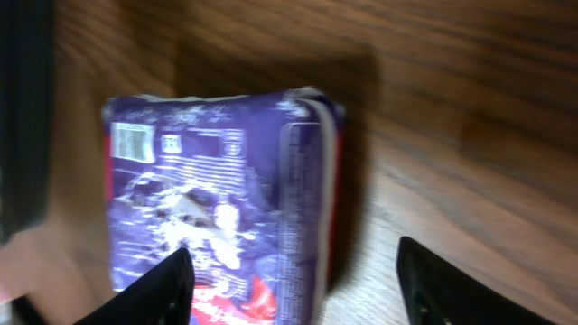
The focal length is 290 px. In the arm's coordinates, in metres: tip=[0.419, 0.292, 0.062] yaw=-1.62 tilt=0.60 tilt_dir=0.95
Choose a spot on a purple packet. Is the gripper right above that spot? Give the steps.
Purple packet: at (221, 163)
Spot straight below the gripper: (324, 237)
Gap right in the image ~ -0.039 m
Gap up in the image ~ 0.031 m
Image right, in the arm's axes = (cos(yaw), sin(yaw)) = (cos(-1.62), sin(-1.62)) = (-0.049, -0.999)
Image up, in the arm's axes = (-sin(yaw), cos(yaw)) = (0.999, -0.049)
Move = gap right * image right + gap up * image up = -0.039 * (-0.049, -0.999) + 0.031 * (0.999, -0.049) = (0.033, 0.037) m
Target = tip + move = (0.419, 0.292) + (0.033, 0.037) = (0.452, 0.329) m
Distance to move = sqrt(0.033**2 + 0.037**2) = 0.050 m
Lined up (within 0.02 m)? 0.050 >= 0.02, so no
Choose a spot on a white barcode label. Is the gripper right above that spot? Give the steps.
White barcode label: at (133, 135)
Spot straight below the gripper: (324, 237)
Gap right in the image ~ -0.091 m
Gap up in the image ~ 0.042 m
Image right, in the arm's axes = (cos(yaw), sin(yaw)) = (cos(-1.62), sin(-1.62)) = (-0.049, -0.999)
Image up, in the arm's axes = (-sin(yaw), cos(yaw)) = (0.999, -0.049)
Move = gap right * image right + gap up * image up = -0.091 * (-0.049, -0.999) + 0.042 * (0.999, -0.049) = (0.046, 0.089) m
Target = tip + move = (0.419, 0.292) + (0.046, 0.089) = (0.465, 0.381) m
Distance to move = sqrt(0.046**2 + 0.089**2) = 0.100 m
Lined up (within 0.02 m)? 0.100 >= 0.02, so no
